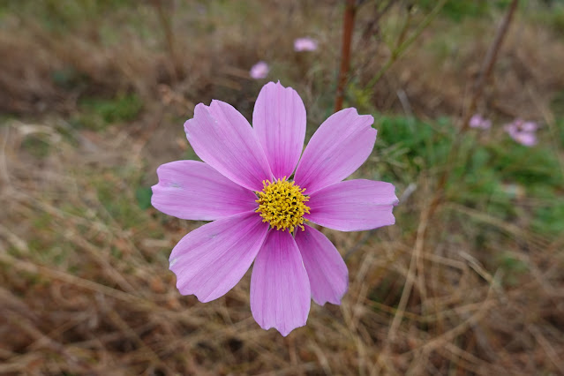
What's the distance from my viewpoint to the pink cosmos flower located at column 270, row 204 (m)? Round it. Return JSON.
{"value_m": 0.13}
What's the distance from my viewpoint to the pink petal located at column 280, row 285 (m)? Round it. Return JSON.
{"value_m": 0.12}
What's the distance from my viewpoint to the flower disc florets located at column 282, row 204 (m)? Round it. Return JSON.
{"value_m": 0.13}
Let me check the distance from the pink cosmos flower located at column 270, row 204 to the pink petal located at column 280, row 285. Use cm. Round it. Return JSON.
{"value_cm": 2}
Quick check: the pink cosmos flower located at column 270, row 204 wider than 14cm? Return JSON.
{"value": false}
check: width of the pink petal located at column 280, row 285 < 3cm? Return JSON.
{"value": true}
